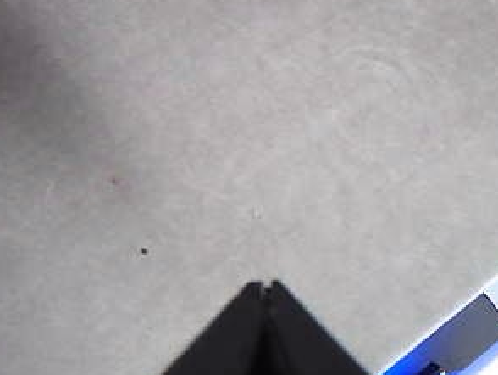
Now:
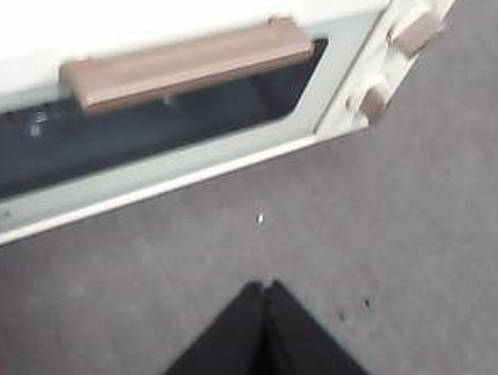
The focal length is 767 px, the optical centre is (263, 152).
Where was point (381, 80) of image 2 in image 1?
out of view
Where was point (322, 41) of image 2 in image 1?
out of view
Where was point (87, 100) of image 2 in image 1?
out of view
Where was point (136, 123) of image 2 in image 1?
out of view
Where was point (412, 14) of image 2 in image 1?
out of view
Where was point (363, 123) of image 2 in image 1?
out of view
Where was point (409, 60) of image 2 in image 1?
out of view
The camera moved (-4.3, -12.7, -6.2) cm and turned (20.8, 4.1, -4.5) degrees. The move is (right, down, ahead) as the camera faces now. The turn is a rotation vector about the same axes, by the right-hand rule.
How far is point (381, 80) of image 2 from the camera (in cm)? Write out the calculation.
In image 1: out of view, so can't triangulate
Estimated depth ≈ 55.2 cm
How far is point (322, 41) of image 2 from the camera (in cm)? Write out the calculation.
In image 1: out of view, so can't triangulate
Estimated depth ≈ 46.8 cm
